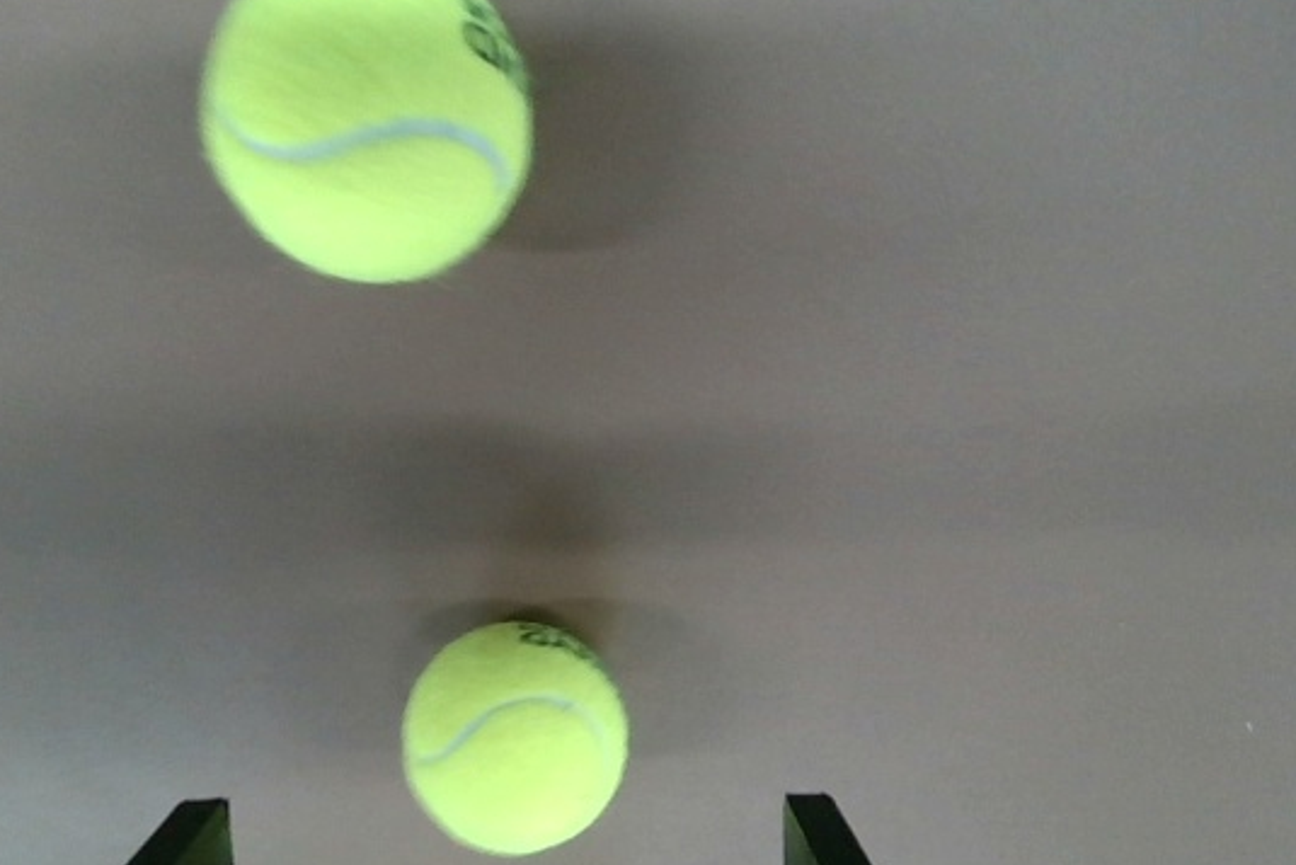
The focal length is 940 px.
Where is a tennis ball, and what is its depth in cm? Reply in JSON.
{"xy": [362, 102], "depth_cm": 17.4}
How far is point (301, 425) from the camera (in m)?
0.276
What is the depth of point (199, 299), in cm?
25.9
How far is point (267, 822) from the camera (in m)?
0.362
